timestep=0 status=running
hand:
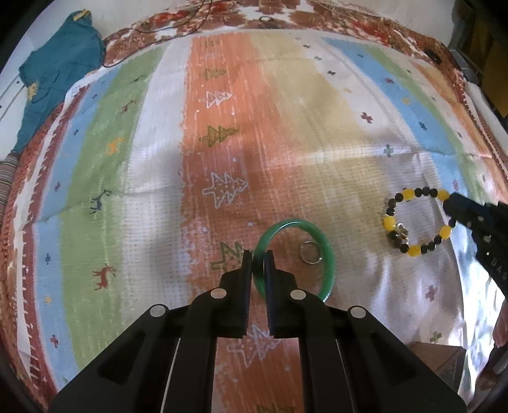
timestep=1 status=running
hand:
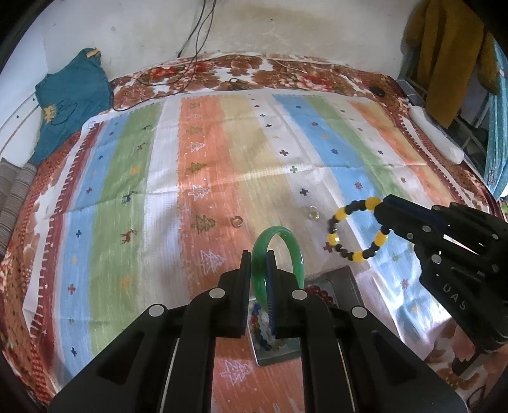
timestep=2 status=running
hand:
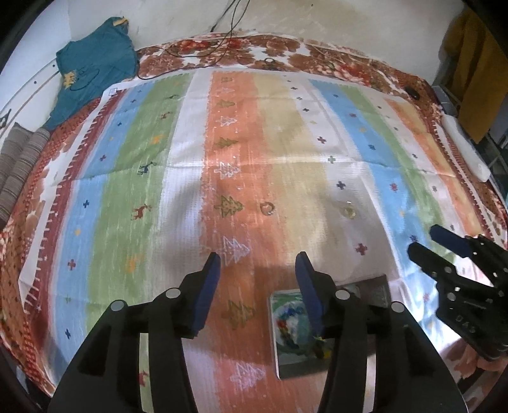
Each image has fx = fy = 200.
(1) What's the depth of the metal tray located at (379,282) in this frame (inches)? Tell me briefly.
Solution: Approximately 7.0 inches.
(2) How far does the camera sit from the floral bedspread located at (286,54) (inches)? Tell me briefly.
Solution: About 23.4 inches from the camera.
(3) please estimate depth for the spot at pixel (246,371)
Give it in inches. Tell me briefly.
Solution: The camera is 6.7 inches from the spot at pixel (246,371).
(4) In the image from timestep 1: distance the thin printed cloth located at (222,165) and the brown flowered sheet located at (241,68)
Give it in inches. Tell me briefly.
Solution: ~23.5 inches
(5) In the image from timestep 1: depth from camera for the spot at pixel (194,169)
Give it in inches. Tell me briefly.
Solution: About 14.9 inches.
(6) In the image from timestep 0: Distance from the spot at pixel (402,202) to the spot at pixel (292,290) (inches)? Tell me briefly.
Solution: Approximately 6.8 inches.
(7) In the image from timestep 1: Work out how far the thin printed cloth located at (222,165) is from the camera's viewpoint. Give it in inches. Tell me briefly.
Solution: 15.3 inches from the camera.
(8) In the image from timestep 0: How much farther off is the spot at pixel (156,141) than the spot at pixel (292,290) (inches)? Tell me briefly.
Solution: Approximately 4.5 inches.
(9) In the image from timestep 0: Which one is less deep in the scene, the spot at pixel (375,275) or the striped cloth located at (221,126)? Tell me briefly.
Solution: The spot at pixel (375,275) is nearer the lens.
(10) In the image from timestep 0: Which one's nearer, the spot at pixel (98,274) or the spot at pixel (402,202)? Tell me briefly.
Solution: The spot at pixel (98,274) is the nearer one.
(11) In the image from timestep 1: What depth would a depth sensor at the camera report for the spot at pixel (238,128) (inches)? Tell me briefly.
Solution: Depth: 18.3 inches.
